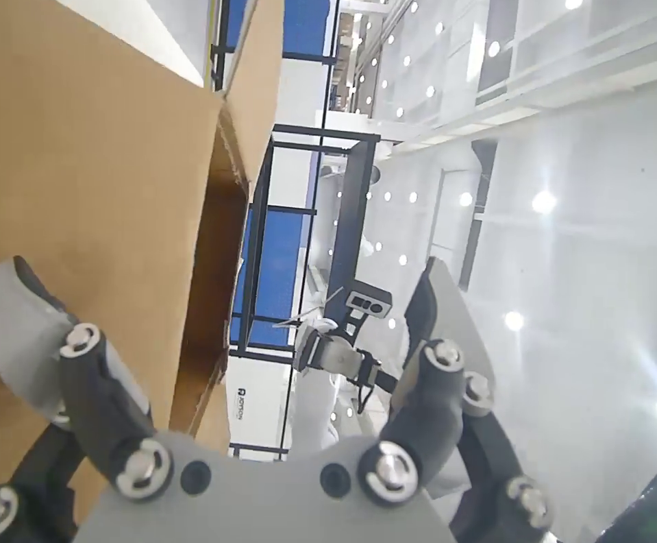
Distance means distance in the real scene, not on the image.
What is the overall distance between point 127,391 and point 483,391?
0.085 metres

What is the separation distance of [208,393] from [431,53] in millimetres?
7080

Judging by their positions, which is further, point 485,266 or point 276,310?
point 485,266

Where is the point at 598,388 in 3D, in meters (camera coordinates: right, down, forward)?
(2.864, 1.238, 3.930)

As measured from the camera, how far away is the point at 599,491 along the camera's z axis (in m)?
3.743

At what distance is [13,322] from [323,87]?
336.6 centimetres

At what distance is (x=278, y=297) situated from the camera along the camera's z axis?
3.305 meters

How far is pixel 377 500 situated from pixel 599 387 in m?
4.950

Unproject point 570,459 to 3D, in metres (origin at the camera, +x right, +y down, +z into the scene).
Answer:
(2.686, 2.082, 4.084)

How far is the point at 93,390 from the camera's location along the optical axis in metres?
0.063

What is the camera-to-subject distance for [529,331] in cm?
473.5

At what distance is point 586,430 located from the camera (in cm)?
398.7

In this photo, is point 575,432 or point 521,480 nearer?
point 521,480

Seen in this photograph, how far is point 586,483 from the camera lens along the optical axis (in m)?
3.866

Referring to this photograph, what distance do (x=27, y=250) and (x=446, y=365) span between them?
13.2cm

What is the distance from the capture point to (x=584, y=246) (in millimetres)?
4163

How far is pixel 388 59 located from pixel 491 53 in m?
2.146

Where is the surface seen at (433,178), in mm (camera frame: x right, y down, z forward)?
(1921, -1718, 6348)

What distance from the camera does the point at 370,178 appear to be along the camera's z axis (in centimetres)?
106.0

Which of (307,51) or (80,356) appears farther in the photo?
(307,51)

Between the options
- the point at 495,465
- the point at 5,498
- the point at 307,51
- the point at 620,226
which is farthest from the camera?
the point at 620,226

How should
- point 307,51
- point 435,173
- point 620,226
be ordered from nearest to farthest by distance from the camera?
point 307,51 < point 620,226 < point 435,173

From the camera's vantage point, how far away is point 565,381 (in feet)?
14.006
